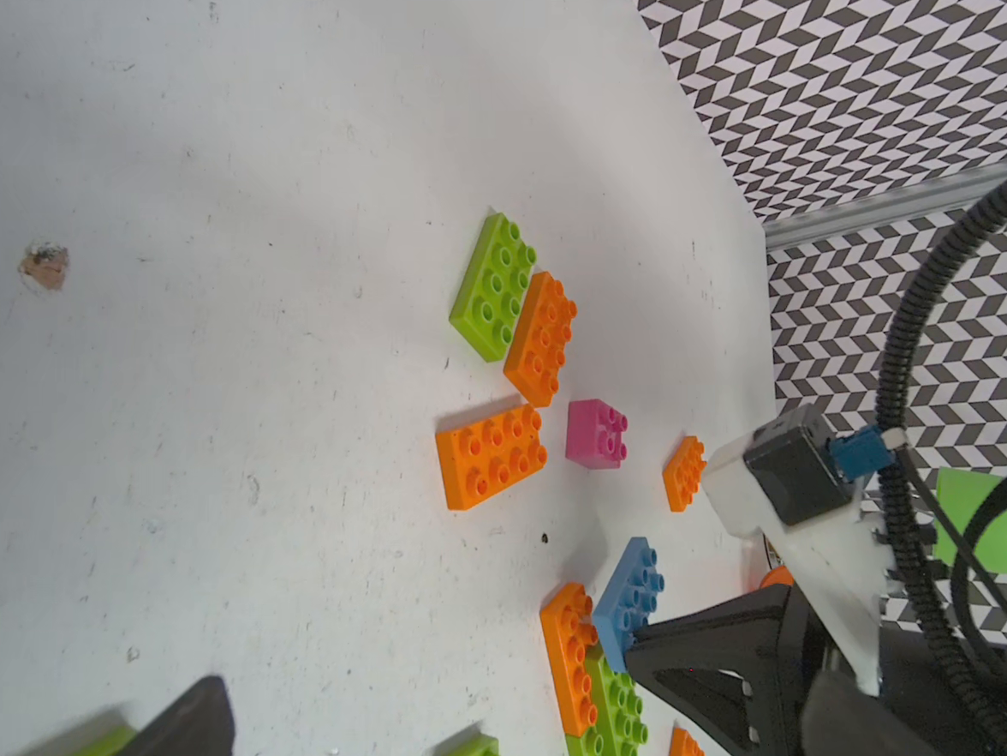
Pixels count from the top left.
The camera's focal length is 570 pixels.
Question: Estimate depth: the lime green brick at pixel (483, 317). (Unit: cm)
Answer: 26 cm from the camera.

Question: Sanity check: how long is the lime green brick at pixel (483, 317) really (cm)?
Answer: I'd say 7 cm.

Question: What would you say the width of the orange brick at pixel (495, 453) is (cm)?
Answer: My estimate is 3 cm.

